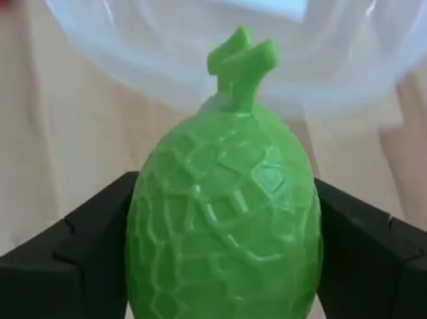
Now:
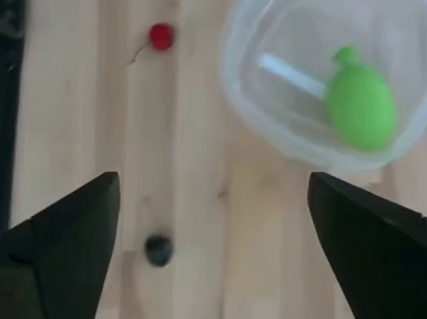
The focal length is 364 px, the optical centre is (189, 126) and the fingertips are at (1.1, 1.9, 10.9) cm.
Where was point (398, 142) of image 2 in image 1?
[410, 34]
